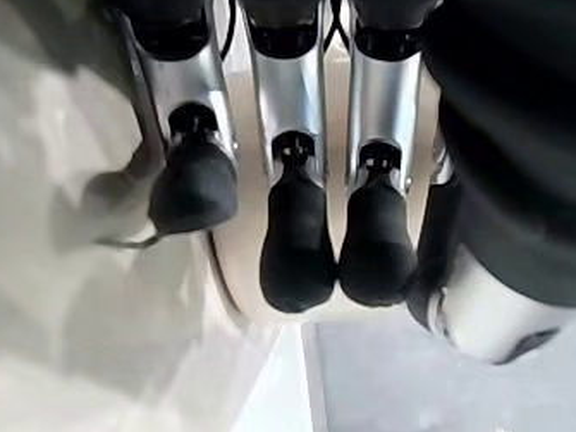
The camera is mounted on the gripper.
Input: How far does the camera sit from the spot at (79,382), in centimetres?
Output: 10cm
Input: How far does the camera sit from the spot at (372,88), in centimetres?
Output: 13cm
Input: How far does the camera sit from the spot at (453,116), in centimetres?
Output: 7cm
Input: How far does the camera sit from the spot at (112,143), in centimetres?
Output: 11cm
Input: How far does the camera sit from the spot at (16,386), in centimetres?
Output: 9cm
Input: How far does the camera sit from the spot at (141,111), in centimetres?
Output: 12cm
